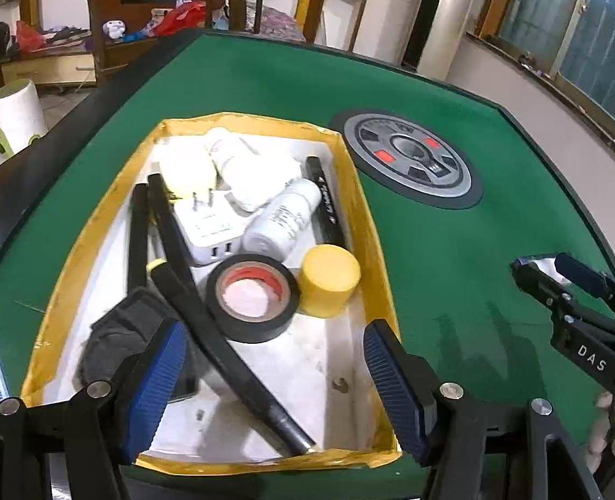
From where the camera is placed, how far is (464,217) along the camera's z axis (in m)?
0.353

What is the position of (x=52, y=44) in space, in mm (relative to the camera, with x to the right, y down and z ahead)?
(-1723, -1415, 1445)

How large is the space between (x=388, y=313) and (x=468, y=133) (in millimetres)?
510

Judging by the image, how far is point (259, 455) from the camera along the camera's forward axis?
0.499ft

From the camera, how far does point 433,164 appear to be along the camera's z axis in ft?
1.361

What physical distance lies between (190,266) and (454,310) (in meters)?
0.213

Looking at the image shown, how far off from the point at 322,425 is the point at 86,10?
2783mm

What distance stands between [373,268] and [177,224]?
0.138 meters

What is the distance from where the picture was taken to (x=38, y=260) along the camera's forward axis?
191 mm

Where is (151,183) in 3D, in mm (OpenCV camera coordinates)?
(-125, -53, 243)

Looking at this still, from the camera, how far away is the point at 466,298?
0.890ft

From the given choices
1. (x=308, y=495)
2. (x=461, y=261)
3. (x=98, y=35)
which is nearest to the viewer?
(x=308, y=495)

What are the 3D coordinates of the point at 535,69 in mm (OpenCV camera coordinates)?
(1221, -903, 1236)

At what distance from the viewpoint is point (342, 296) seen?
0.673 ft

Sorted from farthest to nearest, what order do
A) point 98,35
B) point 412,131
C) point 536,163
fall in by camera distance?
point 98,35, point 536,163, point 412,131

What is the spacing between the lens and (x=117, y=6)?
157.1cm

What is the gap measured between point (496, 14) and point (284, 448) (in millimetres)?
2355

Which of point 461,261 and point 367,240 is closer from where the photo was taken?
point 367,240

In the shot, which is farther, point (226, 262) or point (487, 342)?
point (487, 342)

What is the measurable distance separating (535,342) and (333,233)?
226mm

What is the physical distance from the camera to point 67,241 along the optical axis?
0.210m

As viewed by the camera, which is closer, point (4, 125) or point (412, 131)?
point (412, 131)

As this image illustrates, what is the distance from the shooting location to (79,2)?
1.468 metres
